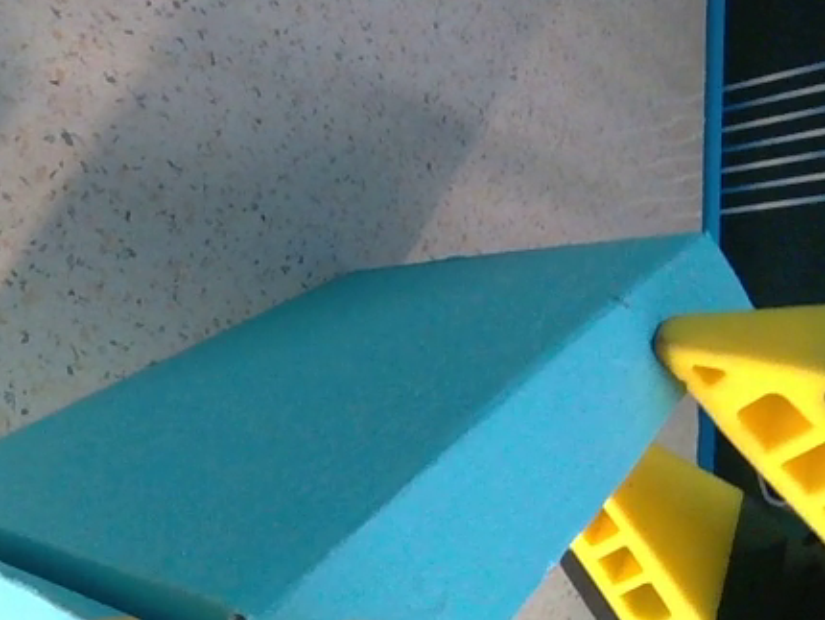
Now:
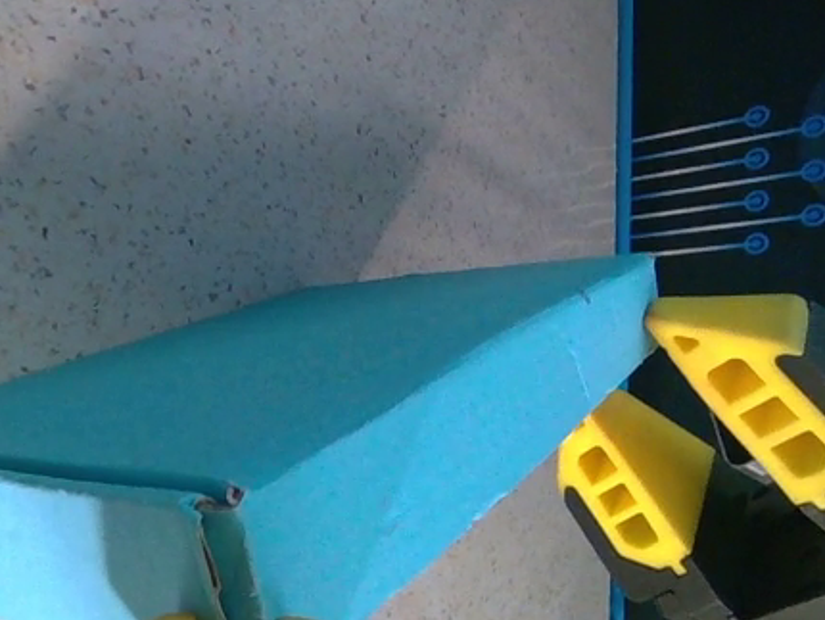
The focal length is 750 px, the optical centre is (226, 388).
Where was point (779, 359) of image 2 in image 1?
moved
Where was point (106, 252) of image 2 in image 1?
[184, 231]
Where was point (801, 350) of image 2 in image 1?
moved
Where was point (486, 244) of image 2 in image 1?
[560, 206]
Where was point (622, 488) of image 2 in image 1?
moved
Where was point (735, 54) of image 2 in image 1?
out of view
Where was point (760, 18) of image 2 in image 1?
out of view
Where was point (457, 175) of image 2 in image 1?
[529, 138]
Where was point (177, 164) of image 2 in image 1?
[248, 143]
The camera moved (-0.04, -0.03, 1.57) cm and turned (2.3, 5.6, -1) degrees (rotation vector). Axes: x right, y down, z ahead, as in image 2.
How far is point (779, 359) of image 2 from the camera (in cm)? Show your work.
In image 1: it moved, so can't triangulate
Depth by eye ~ 18.5 cm
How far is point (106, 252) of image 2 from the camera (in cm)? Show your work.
In image 1: (184, 231)
Lens distortion: small
Corrected for the turn = (184, 231) rotated by (-2.3, -5.6, 1) degrees = (113, 259)
Shift in x = 113 - 106 = 7 px, too small to triangulate
Depth by eye ~ 23.4 cm
